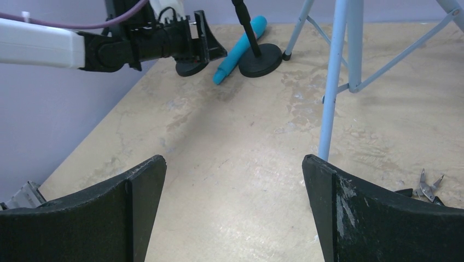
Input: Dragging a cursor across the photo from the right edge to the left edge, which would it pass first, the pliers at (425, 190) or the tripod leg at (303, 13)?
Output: the pliers
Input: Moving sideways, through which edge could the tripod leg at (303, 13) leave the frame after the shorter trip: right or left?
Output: right
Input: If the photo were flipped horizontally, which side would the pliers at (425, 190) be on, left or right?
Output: left
